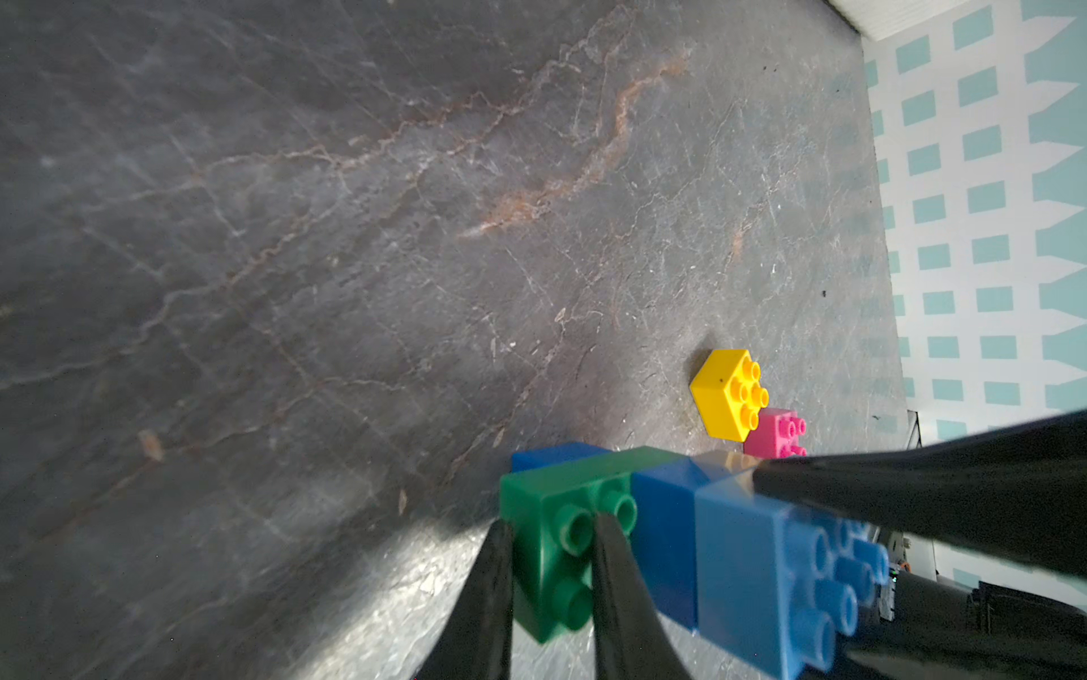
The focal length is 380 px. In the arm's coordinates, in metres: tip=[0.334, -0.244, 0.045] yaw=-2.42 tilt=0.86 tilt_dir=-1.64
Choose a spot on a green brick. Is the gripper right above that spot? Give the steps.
Green brick: pixel (552, 499)
Going straight down, the gripper lands at: (548, 545)
Offset right in the picture ≈ -0.004 m
Offset up in the picture ≈ 0.013 m
Picture right, in the arm's axes = (cos(yaw), sin(yaw)) = (cos(-2.42), sin(-2.42)) = (-0.751, -0.661)
Picture up, in the arm's axes = (-sin(yaw), cos(yaw)) = (0.661, -0.751)
Move = offset right × picture right + offset up × picture up = -0.004 × (-0.751, -0.661) + 0.013 × (0.661, -0.751) = (0.012, -0.007) m
Goal = tip + move = (0.334, -0.244) + (0.012, -0.007) = (0.346, -0.251) m
Length of the move = √(0.012² + (-0.007)²) = 0.014 m
Lined up (within 0.02 m)? 0.014 < 0.02, so yes
